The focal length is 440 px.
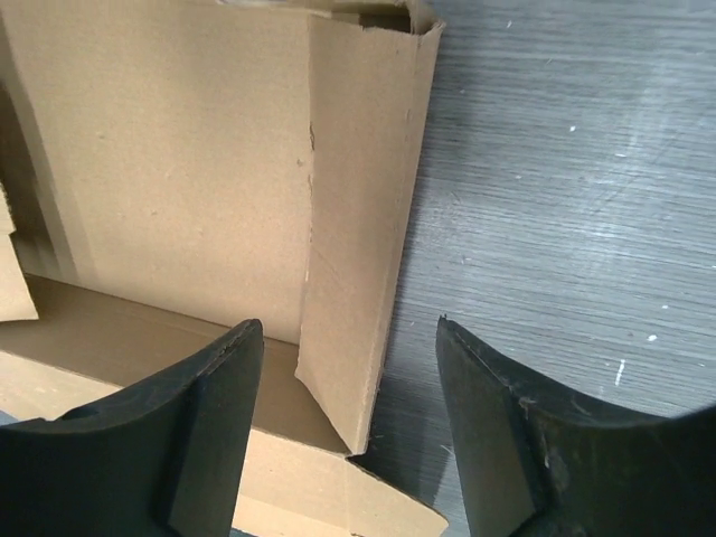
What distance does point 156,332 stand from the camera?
269 millimetres

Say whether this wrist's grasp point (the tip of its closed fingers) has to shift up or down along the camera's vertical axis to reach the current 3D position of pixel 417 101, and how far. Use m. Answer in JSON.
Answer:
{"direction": "up", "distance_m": 0.068}

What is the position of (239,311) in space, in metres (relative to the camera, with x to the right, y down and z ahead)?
(-0.068, 0.023, 0.266)

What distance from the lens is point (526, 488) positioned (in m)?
0.073

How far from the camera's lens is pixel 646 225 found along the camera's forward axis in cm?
18.0

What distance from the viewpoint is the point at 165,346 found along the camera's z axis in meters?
0.262

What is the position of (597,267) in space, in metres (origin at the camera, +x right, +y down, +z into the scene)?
(0.110, -0.003, 0.195)

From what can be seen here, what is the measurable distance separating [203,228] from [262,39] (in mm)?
103

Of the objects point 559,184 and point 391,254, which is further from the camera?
point 559,184

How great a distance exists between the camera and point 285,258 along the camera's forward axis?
23.6 centimetres

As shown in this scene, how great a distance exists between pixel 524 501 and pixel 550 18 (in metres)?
0.158

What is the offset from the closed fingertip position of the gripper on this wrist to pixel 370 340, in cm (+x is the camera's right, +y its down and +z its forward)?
(1.0, 0.9, 3.0)

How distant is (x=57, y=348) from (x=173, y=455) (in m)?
0.230

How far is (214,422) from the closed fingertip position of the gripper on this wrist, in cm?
6.0

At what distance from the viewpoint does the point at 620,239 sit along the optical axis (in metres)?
0.186

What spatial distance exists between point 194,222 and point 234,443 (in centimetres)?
15.6

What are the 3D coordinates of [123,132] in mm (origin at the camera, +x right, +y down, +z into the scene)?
(-118, -73, 225)

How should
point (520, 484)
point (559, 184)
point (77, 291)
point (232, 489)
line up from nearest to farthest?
point (520, 484), point (232, 489), point (559, 184), point (77, 291)

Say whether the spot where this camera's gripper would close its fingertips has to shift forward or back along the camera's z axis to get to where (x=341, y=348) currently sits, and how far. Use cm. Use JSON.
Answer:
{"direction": "forward", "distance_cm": 5.3}

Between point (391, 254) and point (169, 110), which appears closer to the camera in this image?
point (391, 254)

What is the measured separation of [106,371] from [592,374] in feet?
0.862

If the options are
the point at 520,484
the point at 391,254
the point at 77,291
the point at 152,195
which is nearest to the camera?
the point at 520,484

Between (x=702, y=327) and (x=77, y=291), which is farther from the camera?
(x=77, y=291)

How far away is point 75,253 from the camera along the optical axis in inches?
11.03

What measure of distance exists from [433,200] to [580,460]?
15.6 centimetres

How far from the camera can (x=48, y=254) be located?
288 mm

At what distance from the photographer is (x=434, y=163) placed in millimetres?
192
